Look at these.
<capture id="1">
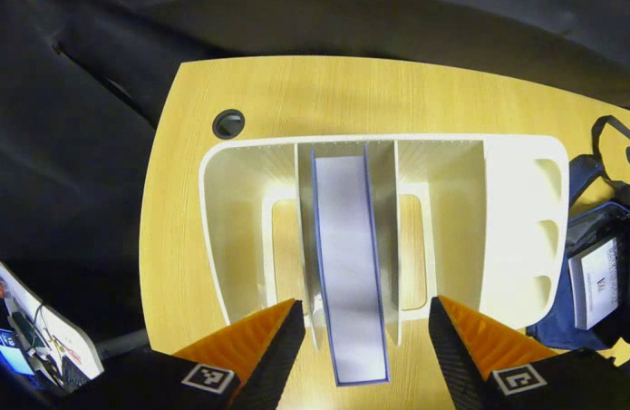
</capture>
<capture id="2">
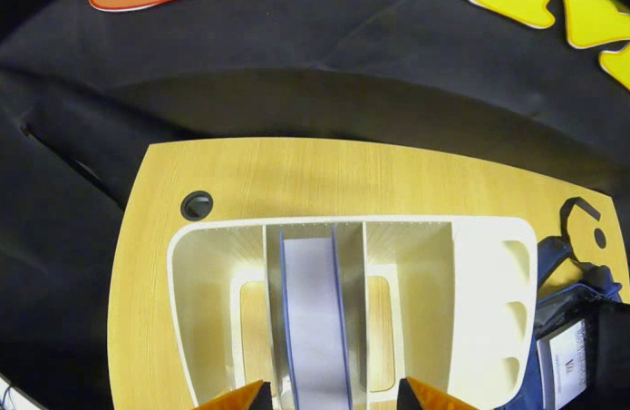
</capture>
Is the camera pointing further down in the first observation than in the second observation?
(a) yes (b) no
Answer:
(a) yes
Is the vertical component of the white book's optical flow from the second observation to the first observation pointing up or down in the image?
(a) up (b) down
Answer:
(a) up
